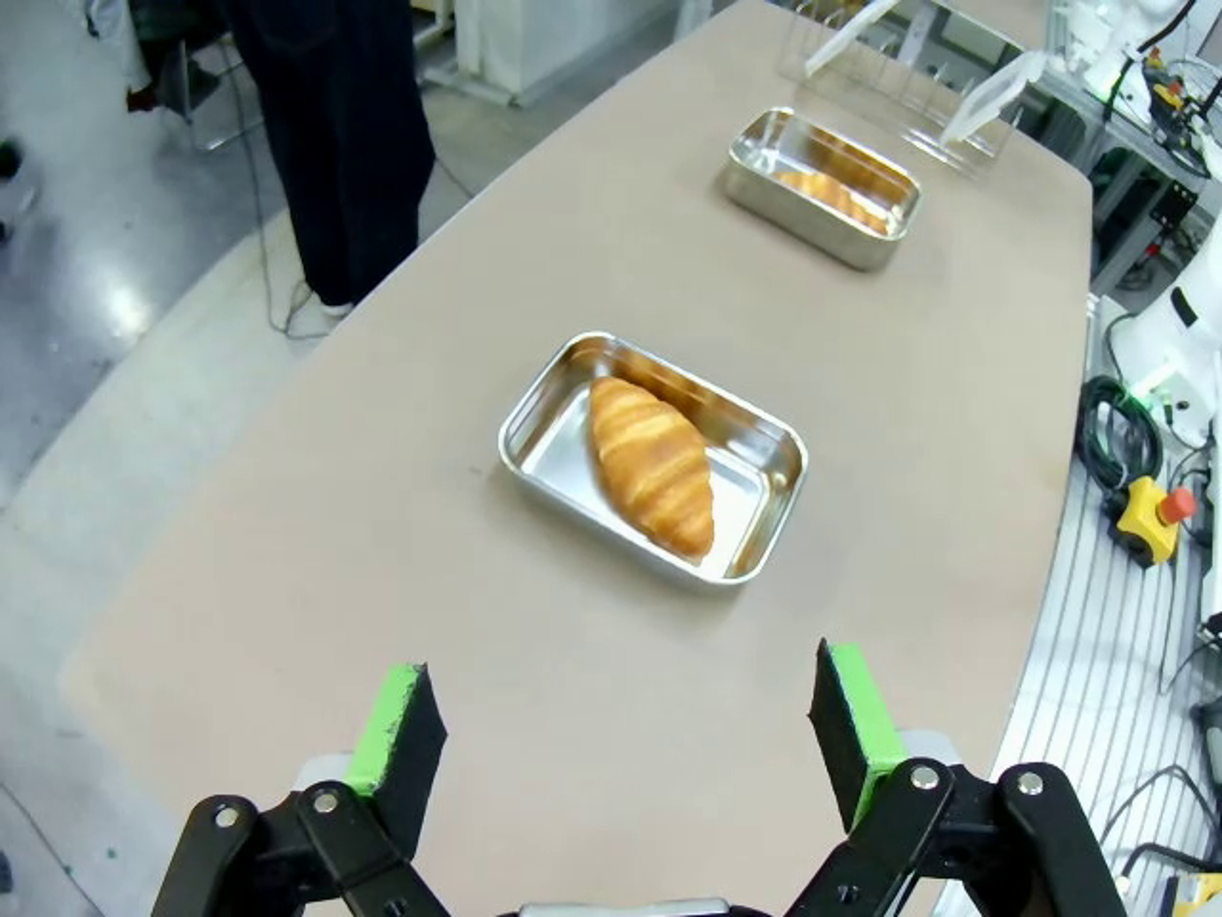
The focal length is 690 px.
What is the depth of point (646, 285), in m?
0.573
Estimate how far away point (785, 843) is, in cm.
38.5
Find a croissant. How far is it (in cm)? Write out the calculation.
Position in the image: (652, 457)
Opposite edges: (599, 472), (706, 463)
Size in the image = sqrt((706 - 599)^2 + (472 - 463)^2) = 107 px
Real size ≈ 7.1 cm
Depth = focal length * real size / size in the image = 690 * 7.1 / 107 = 45.8 cm
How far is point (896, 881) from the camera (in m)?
0.072
